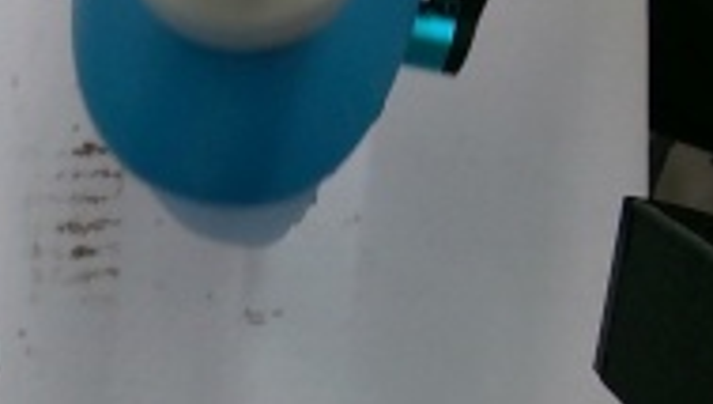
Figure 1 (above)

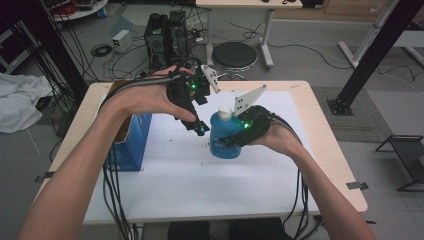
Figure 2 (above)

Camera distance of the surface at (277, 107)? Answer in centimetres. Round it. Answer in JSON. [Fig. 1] {"result_cm": 11}
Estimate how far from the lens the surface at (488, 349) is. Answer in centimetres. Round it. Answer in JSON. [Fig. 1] {"result_cm": 35}
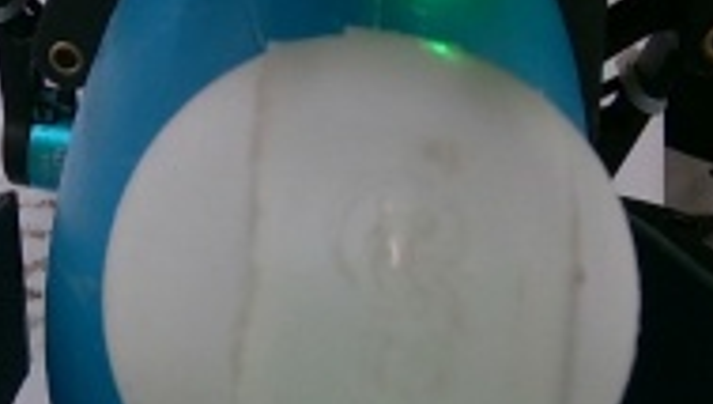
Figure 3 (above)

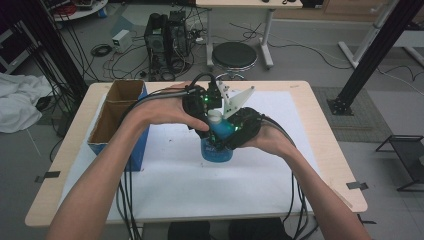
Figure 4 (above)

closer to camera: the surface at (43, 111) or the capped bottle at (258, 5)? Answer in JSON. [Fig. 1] {"result": "capped bottle at (258, 5)"}
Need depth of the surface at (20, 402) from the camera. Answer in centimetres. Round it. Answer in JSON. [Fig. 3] {"result_cm": 29}
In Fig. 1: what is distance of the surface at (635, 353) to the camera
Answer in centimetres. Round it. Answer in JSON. {"result_cm": 11}
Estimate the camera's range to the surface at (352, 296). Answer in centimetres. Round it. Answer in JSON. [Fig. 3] {"result_cm": 6}
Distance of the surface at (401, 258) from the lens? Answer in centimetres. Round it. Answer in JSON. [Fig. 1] {"result_cm": 35}
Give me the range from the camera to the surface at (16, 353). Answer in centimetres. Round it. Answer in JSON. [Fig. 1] {"result_cm": 34}
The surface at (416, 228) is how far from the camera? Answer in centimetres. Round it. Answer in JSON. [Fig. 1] {"result_cm": 36}
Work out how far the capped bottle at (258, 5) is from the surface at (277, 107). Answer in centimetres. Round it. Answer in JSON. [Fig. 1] {"result_cm": 2}
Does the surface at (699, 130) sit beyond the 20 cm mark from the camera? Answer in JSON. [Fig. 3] {"result": true}
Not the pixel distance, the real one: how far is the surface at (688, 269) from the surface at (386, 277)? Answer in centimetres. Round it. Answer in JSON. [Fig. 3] {"result_cm": 6}
